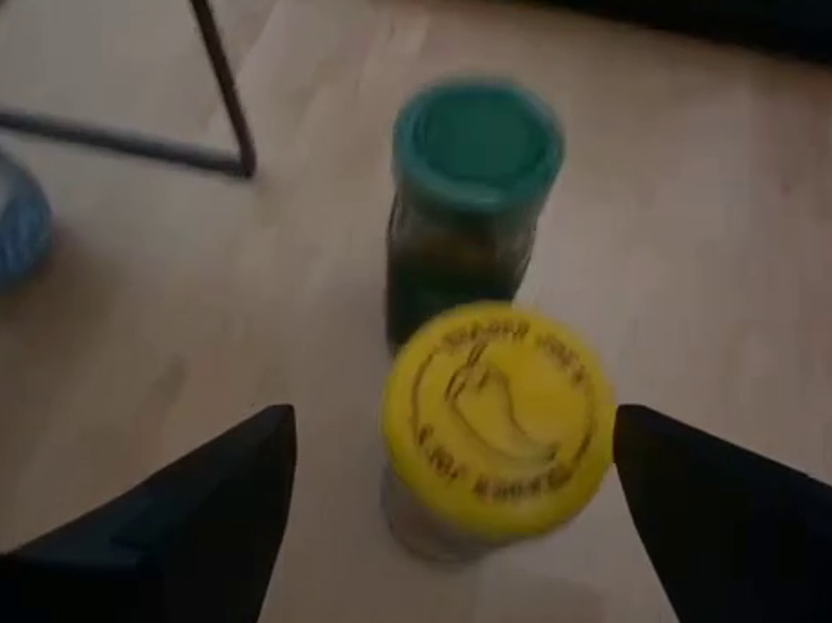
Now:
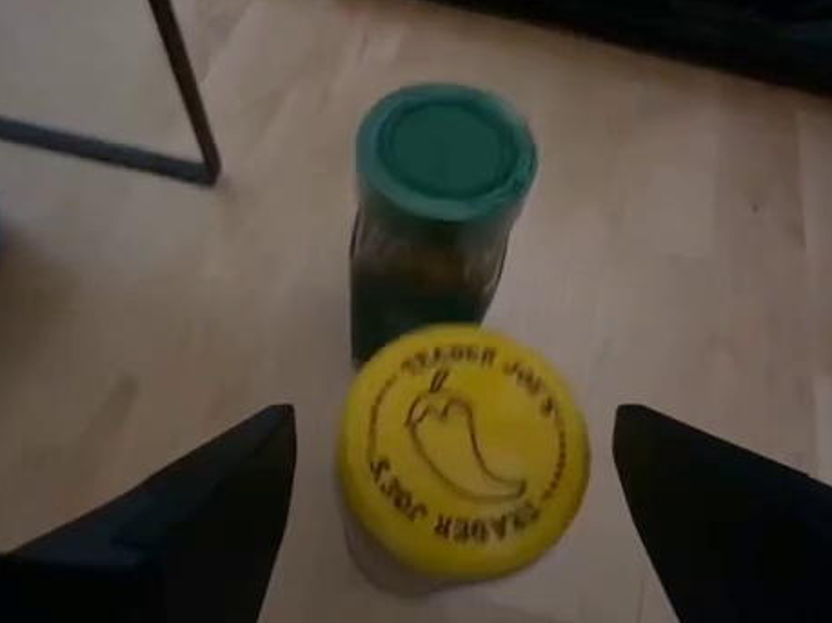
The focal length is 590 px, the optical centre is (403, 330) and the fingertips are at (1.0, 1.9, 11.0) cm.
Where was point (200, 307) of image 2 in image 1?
[240, 296]
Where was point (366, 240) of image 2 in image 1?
[402, 226]
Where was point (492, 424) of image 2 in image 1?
[526, 393]
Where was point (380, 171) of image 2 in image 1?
[416, 160]
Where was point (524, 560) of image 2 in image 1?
[557, 517]
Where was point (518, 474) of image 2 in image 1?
[551, 439]
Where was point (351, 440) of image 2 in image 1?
[395, 411]
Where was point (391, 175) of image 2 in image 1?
[426, 163]
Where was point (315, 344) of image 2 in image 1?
[351, 328]
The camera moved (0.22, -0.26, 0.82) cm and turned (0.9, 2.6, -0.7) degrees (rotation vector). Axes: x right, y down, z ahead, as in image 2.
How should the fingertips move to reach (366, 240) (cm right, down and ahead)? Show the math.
Same point in image 1: (402, 226)
Lens distortion: small
Corrected for the turn = (402, 226) rotated by (-0.9, -2.6, 0.7) degrees = (376, 235)
Parallax in x = 376 - 366 = 10 px
Pixels from centre = 376 - 403 = -27 px
Depth = (focal length * move right - pixels from centre * move ahead) / parallax = (590 * 0.22 - (-27) * 0.82) / 10 = (129.8 - (-22.14)) / 10 = 151.94 / 10 = 15.2 cm
Right of the camera = (x - centre x) * depth / focal length = (366 - 403) * 15.2 / 590 = -1.0 cm
Down from the camera = (y - centre y) * depth / focal length = (240 - 330) * 15.2 / 590 = -2.3 cm
Offset = (right, down, depth) - fingertips = (-1.0, -2.3, 15.2) - (1.0, 1.9, 11.0) = (-2.0, -4.2, 4.2) cm
Between the fingers? no
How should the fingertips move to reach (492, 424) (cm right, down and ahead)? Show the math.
Same point in image 1: (526, 393)
Lens distortion: small
Corrected for the turn = (526, 393) rotated by (-0.9, -2.6, 0.7) degrees = (498, 403)
Parallax in y = 403 - 424 = -21 px
Pixels from centre = 403 - 330 = 73 px
Depth = (focal length * move down - pixels from centre * move ahead) / parallax = (590 * (-0.26) - 73 * 0.82) / (-21) = (-153.4 - 59.86) / (-21) = -213.26 / (-21) = 10.2 cm
Right of the camera = (x - centre x) * depth / focal length = (492 - 403) * 10.2 / 590 = 1.5 cm
Down from the camera = (y - centre y) * depth / focal length = (424 - 330) * 10.2 / 590 = 1.6 cm
Offset = (right, down, depth) - fingertips = (1.5, 1.6, 10.2) - (1.0, 1.9, 11.0) = (0.5, -0.3, -0.8) cm
Between the fingers? yes
